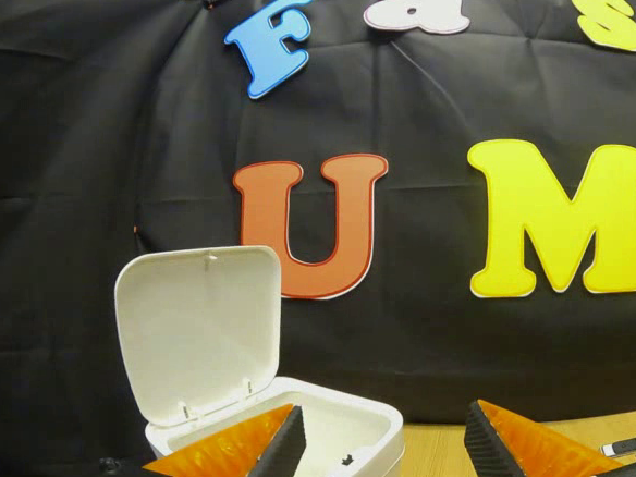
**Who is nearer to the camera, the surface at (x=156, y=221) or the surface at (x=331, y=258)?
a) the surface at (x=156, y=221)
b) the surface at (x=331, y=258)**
b)

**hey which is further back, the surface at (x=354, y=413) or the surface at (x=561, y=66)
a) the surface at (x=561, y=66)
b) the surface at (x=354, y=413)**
a)

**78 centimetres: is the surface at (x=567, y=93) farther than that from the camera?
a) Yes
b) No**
b)

